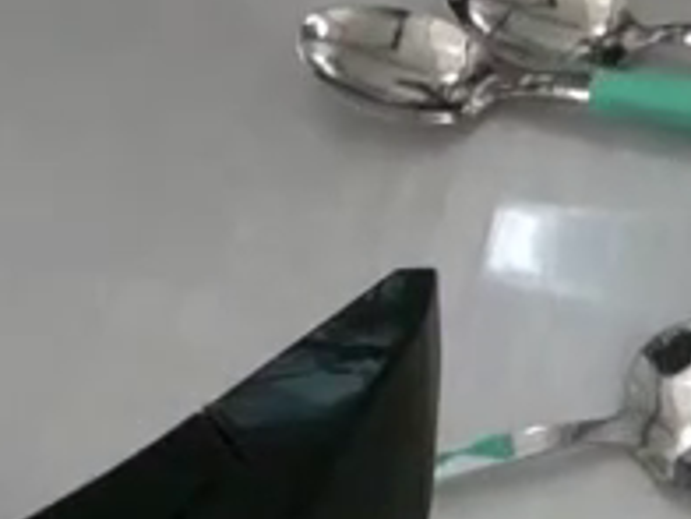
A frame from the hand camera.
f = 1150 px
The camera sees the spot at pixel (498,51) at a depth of 310 mm.
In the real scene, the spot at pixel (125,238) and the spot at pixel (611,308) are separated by 132 mm, point to point.
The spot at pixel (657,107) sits 293 mm from the camera.
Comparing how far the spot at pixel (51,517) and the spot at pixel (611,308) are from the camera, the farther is the spot at pixel (611,308).
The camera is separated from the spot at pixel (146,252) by 318 mm.
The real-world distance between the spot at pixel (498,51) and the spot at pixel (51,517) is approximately 260 mm.
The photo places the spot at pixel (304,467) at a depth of 70 mm.
